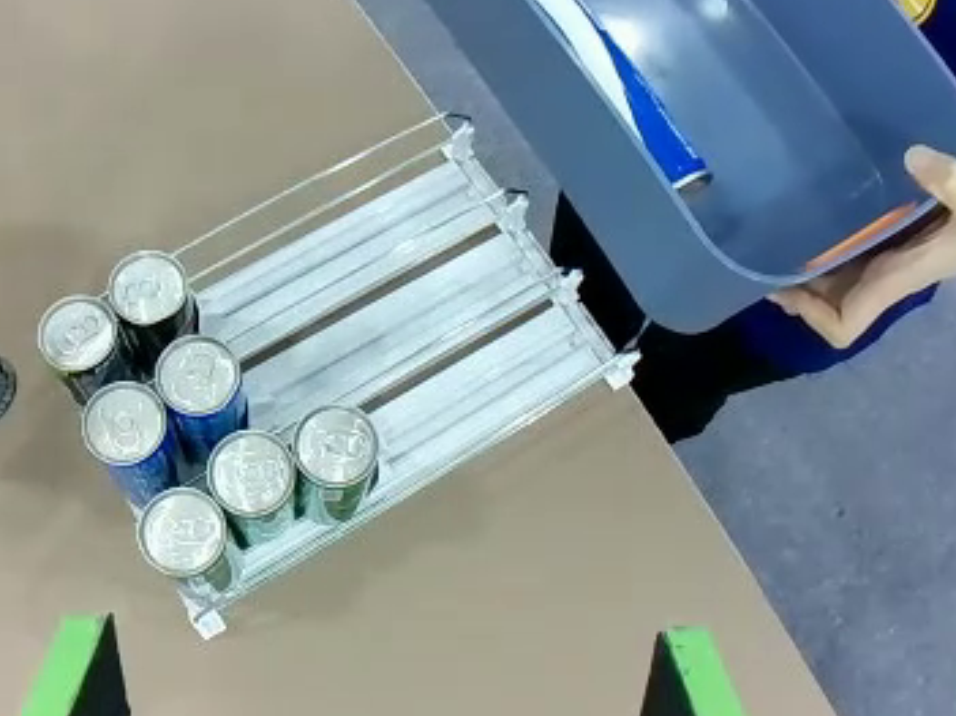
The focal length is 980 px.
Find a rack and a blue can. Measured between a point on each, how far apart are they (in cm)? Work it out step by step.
Rack: pixel (385, 287), depth ≈ 76.2 cm
Blue can: pixel (126, 428), depth ≈ 57.1 cm
Difference in the image plane ≈ 18.6 cm
Depth difference = 76.2 - 57.1 = 19.1 cm
Total distance = √(difference in the image plane² + depth difference²) = √(18.6² + 19.1²) = 26.7 cm
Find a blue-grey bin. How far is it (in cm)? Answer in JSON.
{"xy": [796, 77], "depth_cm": 55.2}
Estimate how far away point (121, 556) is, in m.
0.687
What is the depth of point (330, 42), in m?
0.838
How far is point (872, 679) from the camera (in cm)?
158.2
